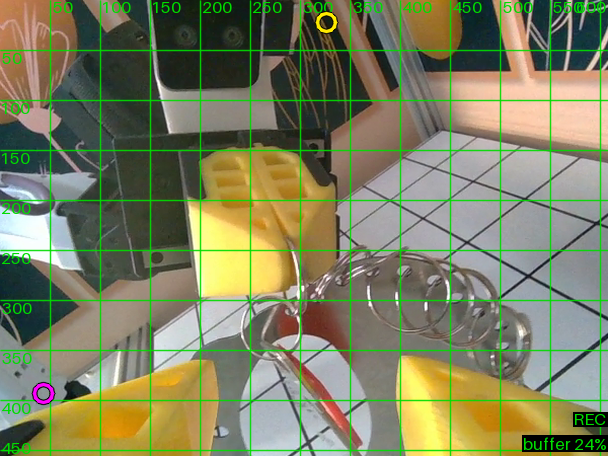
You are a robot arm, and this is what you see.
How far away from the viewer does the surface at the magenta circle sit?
about 43 cm

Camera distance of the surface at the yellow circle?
about 73 cm

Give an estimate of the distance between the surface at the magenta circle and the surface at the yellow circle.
about 72 cm

